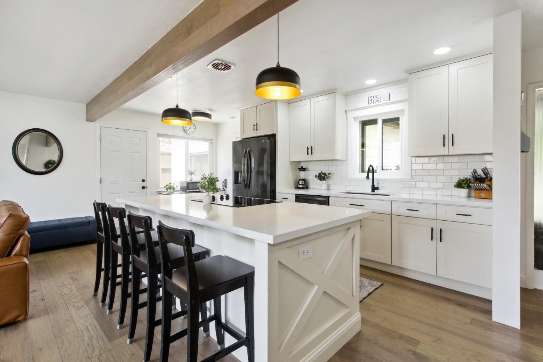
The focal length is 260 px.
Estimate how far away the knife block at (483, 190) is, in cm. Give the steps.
Edges: (472, 189), (492, 189)
True size ≈ 20.4 cm
Apparent size = 492 - 472 = 20 px
Depth = focal length × true size / apparent size = 260 × 20.4 / 20 = 265.2 cm
